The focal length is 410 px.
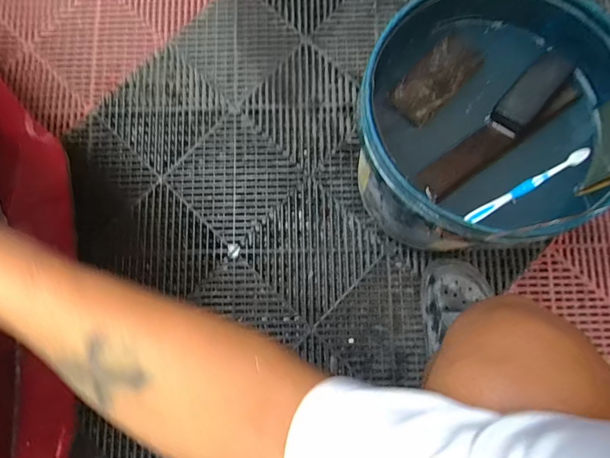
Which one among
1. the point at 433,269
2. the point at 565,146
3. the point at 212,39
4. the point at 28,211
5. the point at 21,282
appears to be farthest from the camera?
the point at 212,39

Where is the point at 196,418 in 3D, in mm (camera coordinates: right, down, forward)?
(-70, 122, 264)

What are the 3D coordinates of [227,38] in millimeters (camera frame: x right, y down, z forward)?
(-160, -394, 850)

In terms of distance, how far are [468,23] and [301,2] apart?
0.453 metres

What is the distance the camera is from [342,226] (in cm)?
76.7

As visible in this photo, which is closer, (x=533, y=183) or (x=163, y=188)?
(x=533, y=183)

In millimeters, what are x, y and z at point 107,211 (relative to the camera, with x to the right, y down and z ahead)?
(-370, -32, 768)

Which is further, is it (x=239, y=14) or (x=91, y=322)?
(x=239, y=14)

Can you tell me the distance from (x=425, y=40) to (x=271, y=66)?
385mm

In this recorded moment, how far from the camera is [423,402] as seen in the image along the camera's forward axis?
9.62 inches

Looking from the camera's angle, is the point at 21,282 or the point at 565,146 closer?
the point at 21,282

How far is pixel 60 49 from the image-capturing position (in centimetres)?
85.2

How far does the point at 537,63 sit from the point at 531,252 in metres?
0.359

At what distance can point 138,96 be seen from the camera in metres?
0.825

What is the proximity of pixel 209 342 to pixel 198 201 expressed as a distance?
54.4cm

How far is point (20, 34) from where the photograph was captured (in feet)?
2.813

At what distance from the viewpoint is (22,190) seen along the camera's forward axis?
48.8 cm

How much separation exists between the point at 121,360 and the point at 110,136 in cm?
66.4

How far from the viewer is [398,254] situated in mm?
753

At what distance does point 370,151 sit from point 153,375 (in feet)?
1.064

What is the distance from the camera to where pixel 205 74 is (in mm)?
831

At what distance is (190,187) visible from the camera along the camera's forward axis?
2.589 feet

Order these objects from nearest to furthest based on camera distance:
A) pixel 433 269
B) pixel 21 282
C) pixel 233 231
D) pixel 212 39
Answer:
pixel 21 282
pixel 433 269
pixel 233 231
pixel 212 39
